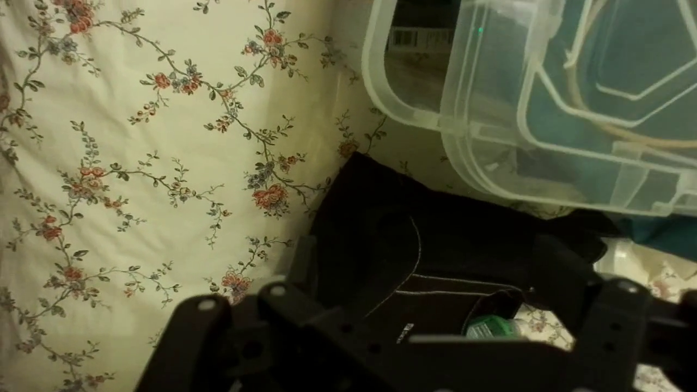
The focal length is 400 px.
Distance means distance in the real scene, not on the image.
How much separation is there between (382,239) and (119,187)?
0.28 m

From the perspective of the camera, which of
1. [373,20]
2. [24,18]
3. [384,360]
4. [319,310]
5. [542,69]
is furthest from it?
[24,18]

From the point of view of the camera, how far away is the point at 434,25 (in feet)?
1.39

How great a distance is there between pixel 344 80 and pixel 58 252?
1.175ft

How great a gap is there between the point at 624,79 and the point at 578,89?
0.03m

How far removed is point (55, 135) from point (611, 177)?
0.47 meters

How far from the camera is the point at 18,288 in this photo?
437 mm

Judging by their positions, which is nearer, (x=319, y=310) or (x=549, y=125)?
(x=319, y=310)

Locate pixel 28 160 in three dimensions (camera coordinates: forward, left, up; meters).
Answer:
(0.406, 0.328, 0.039)

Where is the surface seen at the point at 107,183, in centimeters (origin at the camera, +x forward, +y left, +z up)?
(41.3, 25.2, 1.6)

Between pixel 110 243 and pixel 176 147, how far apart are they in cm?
12.6

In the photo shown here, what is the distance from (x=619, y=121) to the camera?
176 mm

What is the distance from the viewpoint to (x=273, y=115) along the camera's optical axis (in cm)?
43.8

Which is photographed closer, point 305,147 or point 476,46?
point 476,46

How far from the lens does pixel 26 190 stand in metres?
0.41

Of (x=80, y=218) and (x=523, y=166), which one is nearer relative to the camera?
(x=523, y=166)

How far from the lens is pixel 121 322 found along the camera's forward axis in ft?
1.47

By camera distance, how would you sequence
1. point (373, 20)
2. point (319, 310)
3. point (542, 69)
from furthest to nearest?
point (373, 20) → point (542, 69) → point (319, 310)

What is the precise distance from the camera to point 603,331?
0.293 feet

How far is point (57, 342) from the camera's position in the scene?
448 mm

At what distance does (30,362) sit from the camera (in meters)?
0.45

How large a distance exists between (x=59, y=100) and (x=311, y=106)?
0.809 ft

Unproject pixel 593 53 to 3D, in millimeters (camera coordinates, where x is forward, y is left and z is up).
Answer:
(171, -103, 62)
